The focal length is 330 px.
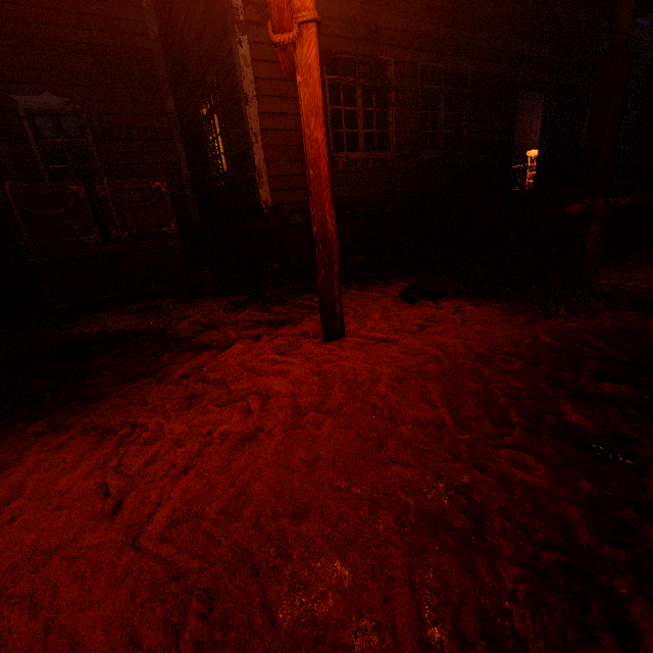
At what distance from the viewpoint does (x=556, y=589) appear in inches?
38.2

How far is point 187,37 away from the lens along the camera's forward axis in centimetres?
630

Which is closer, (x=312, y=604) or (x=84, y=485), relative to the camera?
(x=312, y=604)

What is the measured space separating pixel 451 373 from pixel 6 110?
8.07 meters

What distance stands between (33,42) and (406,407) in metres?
8.30

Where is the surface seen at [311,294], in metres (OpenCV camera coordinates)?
(-0.20, -0.43, 4.41)

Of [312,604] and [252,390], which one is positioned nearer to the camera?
[312,604]

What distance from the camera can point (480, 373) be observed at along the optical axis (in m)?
2.11

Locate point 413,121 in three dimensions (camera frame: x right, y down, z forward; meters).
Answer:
(1.65, -3.87, 6.18)

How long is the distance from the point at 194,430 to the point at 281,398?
53 cm

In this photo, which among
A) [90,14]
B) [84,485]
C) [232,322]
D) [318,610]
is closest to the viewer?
[318,610]

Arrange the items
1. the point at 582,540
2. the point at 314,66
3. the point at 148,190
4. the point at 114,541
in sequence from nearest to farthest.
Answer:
the point at 582,540 → the point at 114,541 → the point at 314,66 → the point at 148,190

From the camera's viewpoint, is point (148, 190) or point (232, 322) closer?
point (232, 322)

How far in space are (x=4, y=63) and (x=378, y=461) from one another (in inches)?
328

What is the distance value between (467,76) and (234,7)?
4.68 m

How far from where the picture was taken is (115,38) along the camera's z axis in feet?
19.5

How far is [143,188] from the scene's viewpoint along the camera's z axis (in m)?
5.02

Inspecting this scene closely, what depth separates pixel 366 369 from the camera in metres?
2.32

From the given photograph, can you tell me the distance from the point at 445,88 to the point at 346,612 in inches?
313

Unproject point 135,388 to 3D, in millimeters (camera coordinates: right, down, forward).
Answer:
(-1416, 457, 2416)

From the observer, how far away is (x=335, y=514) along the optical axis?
4.18 ft

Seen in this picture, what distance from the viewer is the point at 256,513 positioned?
1.30 m

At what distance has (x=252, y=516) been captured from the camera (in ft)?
4.23
